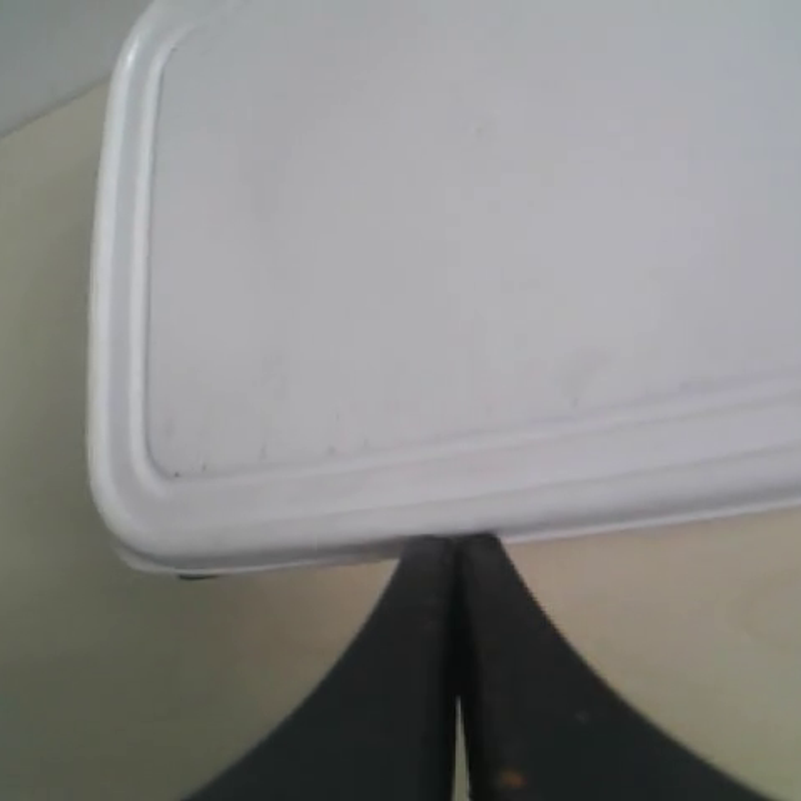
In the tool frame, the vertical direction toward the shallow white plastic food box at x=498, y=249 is up.
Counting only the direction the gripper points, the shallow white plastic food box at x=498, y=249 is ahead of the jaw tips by 4 cm.
